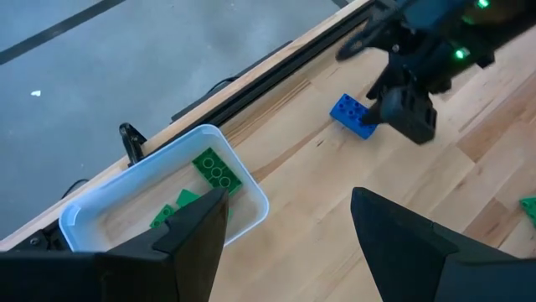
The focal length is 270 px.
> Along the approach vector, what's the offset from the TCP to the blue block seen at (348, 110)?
Around 10.9 inches.
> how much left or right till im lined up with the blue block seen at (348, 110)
3.9 inches right.
